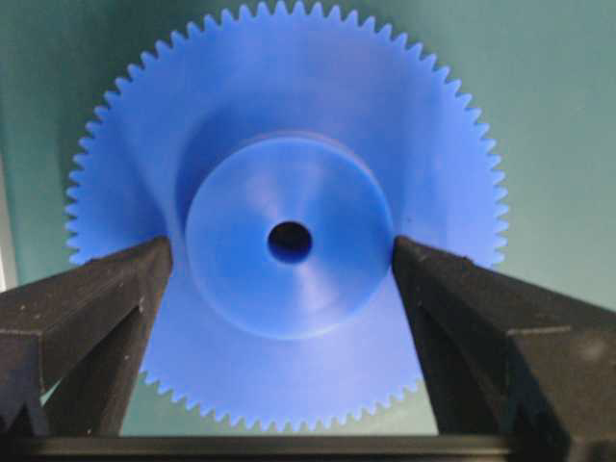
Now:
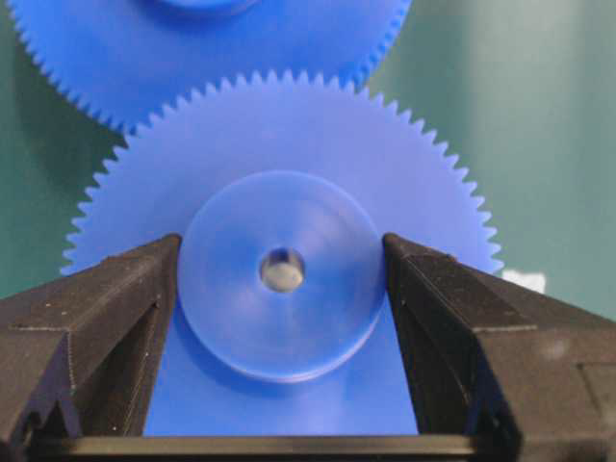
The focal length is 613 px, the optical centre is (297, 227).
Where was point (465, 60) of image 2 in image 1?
out of view
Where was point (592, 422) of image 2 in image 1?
on the gripper
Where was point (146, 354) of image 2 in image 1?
moved
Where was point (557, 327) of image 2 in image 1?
on the gripper
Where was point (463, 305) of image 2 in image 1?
on the gripper
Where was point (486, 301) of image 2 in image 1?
on the gripper
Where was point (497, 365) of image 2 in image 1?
on the gripper
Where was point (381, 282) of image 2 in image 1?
moved
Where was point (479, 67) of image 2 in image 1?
out of view
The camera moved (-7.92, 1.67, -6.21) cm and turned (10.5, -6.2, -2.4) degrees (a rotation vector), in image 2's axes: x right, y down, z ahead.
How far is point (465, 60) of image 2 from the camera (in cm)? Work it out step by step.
Match in image 1: out of view, so can't triangulate
Estimated depth: about 23.5 cm
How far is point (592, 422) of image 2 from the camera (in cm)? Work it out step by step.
Match in image 1: it moves with the camera, so can't triangulate
Estimated depth: about 8.7 cm
